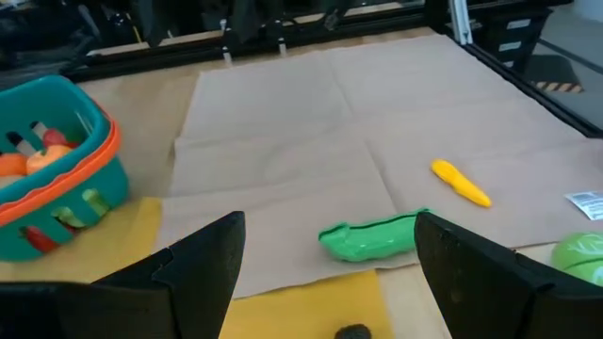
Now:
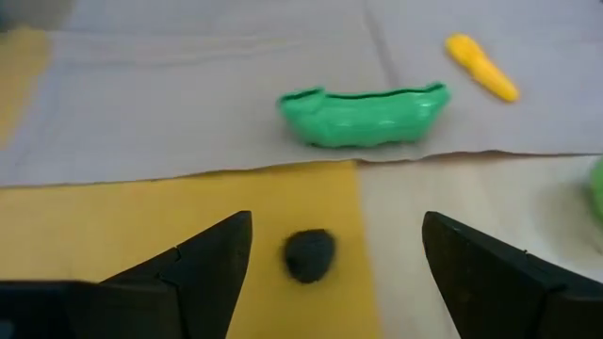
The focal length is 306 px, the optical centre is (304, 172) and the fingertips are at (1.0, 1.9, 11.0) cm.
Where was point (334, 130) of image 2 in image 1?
[357, 250]
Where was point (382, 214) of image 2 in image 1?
[401, 307]
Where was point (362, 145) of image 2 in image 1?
[379, 257]
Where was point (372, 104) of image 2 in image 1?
[380, 229]
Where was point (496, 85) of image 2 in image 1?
[473, 196]
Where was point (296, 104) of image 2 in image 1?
[330, 237]
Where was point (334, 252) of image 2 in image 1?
out of view
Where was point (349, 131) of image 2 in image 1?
[367, 249]
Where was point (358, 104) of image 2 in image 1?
[370, 231]
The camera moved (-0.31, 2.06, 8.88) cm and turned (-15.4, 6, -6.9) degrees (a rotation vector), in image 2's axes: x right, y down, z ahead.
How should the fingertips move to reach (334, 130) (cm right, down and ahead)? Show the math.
Match in image 1: (357, 250)
Lens distortion: small
With the camera's turn undone = (357, 250) rotated by (15.4, -6, 6.9) degrees = (319, 169)
Shift in y = 169 - 130 = 39 px
Pixels from centre = 169 - 172 = -3 px
Depth = (focal length * move down - pixels from centre * move ahead) / shift = (306 * 2.06 - (-3) * 8.88) / 39 = (630.36 - (-26.64)) / 39 = 657 / 39 = 16.8 cm
Right of the camera = (x - centre x) * depth / focal length = (334 - 304) * 16.8 / 306 = 1.6 cm
Down from the camera = (y - centre y) * depth / focal length = (130 - 172) * 16.8 / 306 = -2.3 cm
Offset = (right, down, depth) - fingertips = (1.6, -2.3, 16.8) - (1.0, 1.9, 11.0) = (0.6, -4.2, 5.8) cm
Is that point where the fingertips would close? no
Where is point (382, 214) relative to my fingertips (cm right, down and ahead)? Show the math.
Match in image 1: (401, 307)
Lens distortion: small
With the camera's turn undone = (401, 307) rotated by (15.4, -6, 6.9) degrees = (350, 223)
Shift in x = 350 - 382 = -32 px
Pixels from centre = 350 - 304 = 46 px
Depth = (focal length * move right - pixels from centre * move ahead) / shift = (306 * (-0.31) - 46 * 8.88) / (-32) = (-94.86 - 408.48) / (-32) = -503.34 / (-32) = 15.7 cm
Right of the camera = (x - centre x) * depth / focal length = (382 - 304) * 15.7 / 306 = 4.0 cm
Down from the camera = (y - centre y) * depth / focal length = (214 - 172) * 15.7 / 306 = 2.2 cm
Offset = (right, down, depth) - fingertips = (4.0, 2.2, 15.7) - (1.0, 1.9, 11.0) = (3.0, 0.3, 4.7) cm
Is that point where the fingertips would close? no
